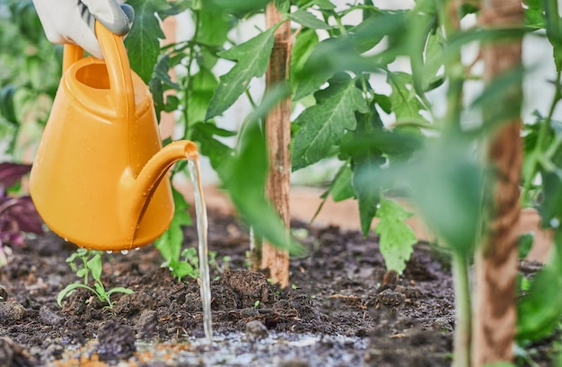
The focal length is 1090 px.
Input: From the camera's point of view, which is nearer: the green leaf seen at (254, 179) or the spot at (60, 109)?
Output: the green leaf seen at (254, 179)
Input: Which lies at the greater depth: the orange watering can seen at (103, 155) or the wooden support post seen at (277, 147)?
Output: the wooden support post
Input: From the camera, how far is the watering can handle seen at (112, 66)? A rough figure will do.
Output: ~1.3 meters
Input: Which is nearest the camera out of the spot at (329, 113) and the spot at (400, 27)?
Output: the spot at (400, 27)
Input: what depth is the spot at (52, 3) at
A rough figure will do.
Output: ~1.3 meters
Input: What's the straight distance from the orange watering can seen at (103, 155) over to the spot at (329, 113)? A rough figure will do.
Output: ~0.3 meters
